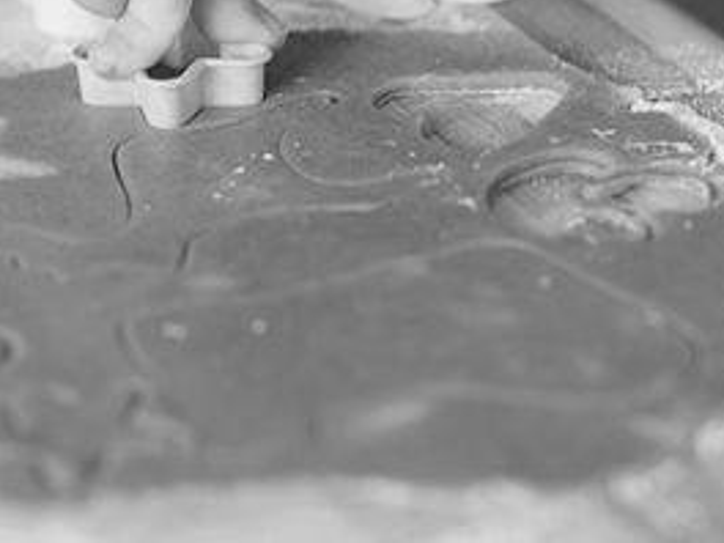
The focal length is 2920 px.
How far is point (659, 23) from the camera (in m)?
0.595
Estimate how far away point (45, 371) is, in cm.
48.5
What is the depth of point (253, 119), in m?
0.557
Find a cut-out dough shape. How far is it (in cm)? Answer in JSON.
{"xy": [596, 198], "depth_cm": 53.0}
